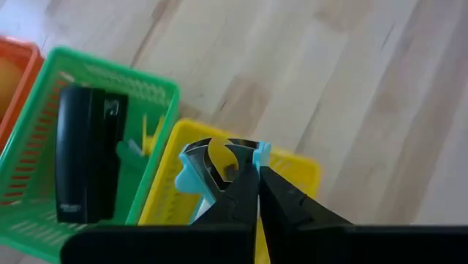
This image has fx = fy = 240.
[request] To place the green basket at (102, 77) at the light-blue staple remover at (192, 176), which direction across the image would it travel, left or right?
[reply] Right.
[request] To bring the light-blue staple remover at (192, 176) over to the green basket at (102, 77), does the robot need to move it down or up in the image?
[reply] Up.
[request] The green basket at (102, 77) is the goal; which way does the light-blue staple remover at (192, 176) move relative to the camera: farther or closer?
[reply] Farther.
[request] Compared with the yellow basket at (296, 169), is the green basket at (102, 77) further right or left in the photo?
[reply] Left.
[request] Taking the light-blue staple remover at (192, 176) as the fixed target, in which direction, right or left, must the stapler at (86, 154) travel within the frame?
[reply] Right.
